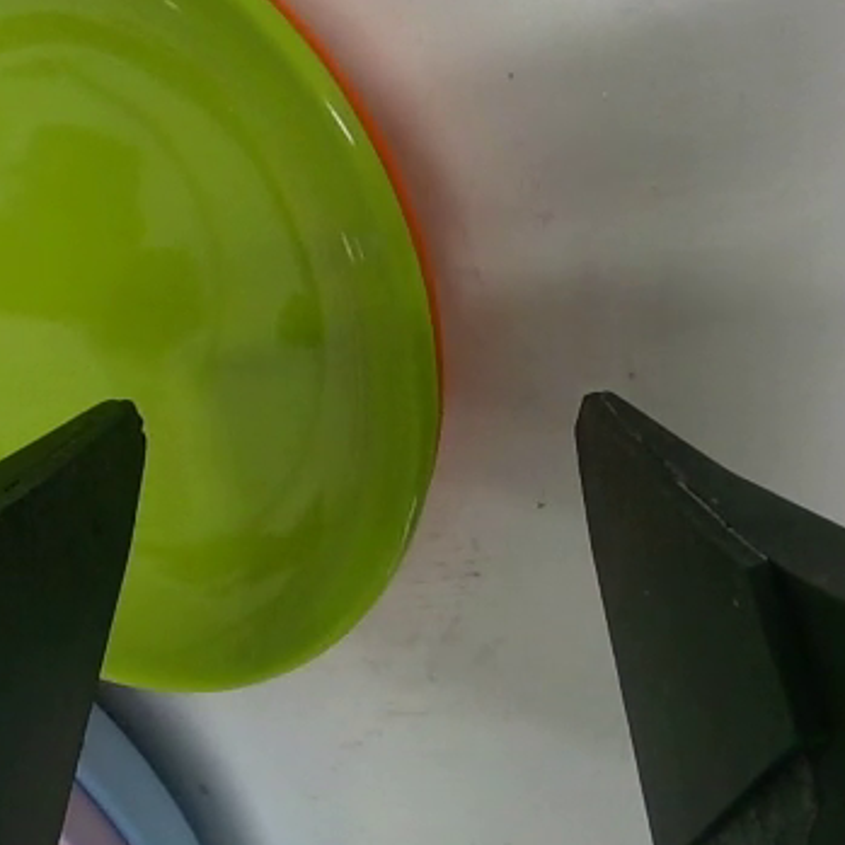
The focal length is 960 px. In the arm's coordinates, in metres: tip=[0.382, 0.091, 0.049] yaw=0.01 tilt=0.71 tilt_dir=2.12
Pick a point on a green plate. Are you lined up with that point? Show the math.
Green plate: at (56, 175)
Spot straight below the gripper: (378, 400)
Gap right in the image ≈ -0.065 m
Gap up in the image ≈ 0.034 m
Image right, in the arm's axes = (cos(yaw), sin(yaw)) = (cos(0.01), sin(0.01)) = (1.000, 0.010)
Image up, in the arm's axes = (-sin(yaw), cos(yaw)) = (-0.010, 1.000)
Move = gap right × image right + gap up × image up = -0.065 × (1.000, 0.010) + 0.034 × (-0.010, 1.000) = (-0.065, 0.033) m
Target = tip + move = (0.382, 0.091) + (-0.065, 0.033) = (0.317, 0.124) m
Distance to move = √((-0.065)² + 0.033²) = 0.073 m
Lined up (within 0.02 m)? 0.073 ≥ 0.02, so no
